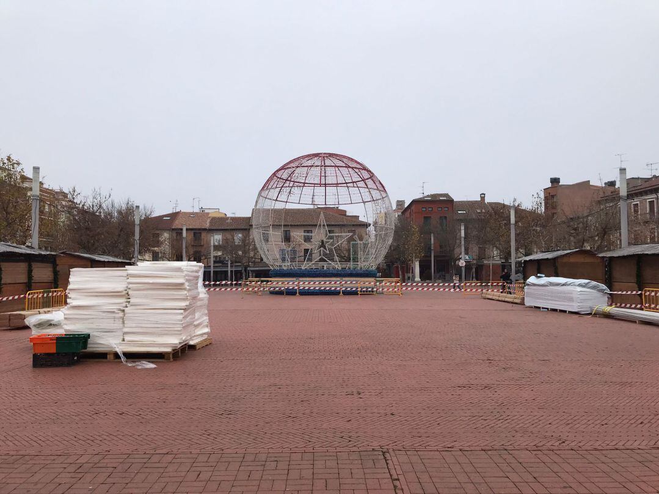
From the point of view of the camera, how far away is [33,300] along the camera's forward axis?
1721 cm

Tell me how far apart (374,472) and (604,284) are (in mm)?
18742

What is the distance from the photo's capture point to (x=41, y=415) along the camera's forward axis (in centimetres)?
611

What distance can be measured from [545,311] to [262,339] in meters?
12.6

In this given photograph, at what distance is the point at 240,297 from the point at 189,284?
68.2 ft

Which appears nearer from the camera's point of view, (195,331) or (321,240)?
(195,331)

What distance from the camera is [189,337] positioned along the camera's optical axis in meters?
10.3

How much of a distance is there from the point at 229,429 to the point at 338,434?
115 centimetres

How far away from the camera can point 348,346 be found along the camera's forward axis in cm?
1112

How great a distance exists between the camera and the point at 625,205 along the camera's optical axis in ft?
69.1

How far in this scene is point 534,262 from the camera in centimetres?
2456

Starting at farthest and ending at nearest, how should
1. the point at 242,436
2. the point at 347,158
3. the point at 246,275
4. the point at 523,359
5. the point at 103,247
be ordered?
the point at 246,275 > the point at 103,247 > the point at 347,158 > the point at 523,359 > the point at 242,436

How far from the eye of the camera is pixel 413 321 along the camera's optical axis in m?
16.2

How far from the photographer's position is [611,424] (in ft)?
18.8

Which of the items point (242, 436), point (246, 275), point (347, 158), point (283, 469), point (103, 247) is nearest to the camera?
point (283, 469)

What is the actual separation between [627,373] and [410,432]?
481 centimetres

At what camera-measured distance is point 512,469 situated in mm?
4468

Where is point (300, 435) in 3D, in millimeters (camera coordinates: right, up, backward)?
(-298, -1922, -5387)

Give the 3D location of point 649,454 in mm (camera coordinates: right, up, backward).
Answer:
(2897, -1880, -4787)

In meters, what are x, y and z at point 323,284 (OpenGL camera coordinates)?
(-0.36, -2.22, -31.50)

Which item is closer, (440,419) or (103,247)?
(440,419)

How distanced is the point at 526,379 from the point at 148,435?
542 cm
